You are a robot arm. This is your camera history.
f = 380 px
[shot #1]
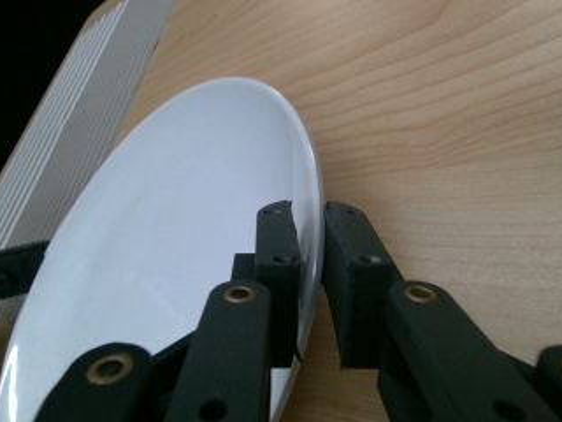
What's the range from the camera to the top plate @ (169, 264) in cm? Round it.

About 19 cm.

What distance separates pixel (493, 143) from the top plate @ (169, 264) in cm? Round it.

About 15 cm.

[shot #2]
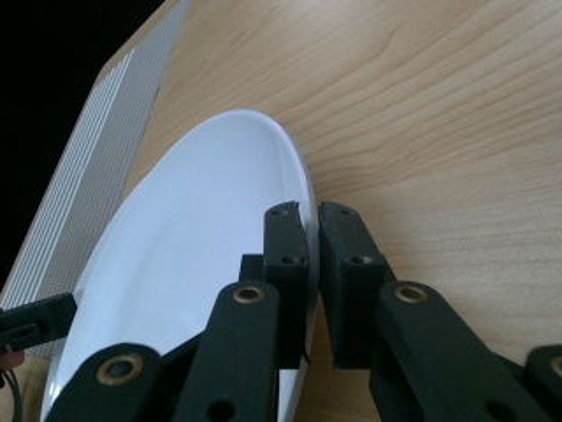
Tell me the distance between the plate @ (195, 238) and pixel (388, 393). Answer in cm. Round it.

About 16 cm.

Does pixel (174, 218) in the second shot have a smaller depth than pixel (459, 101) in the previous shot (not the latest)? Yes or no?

No.

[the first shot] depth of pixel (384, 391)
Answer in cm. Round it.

About 7 cm.

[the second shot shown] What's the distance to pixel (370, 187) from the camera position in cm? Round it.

About 16 cm.

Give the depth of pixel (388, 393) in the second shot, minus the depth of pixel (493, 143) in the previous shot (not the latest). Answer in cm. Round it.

-6 cm.

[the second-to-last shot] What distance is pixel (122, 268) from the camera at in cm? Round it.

About 21 cm.

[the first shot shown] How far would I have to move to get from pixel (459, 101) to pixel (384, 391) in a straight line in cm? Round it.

About 11 cm.

